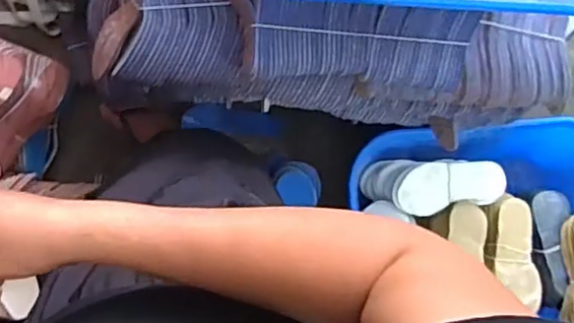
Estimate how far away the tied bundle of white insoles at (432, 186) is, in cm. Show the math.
Edge pixels: (359, 189), (507, 189)
Physical size ≈ 31.9 cm
Size in the image = 507 - 359 = 148 px
Focal length ≈ 610 px
Depth = focal length × physical size / size in the image = 610 × 31.9 / 148 = 131.5 cm
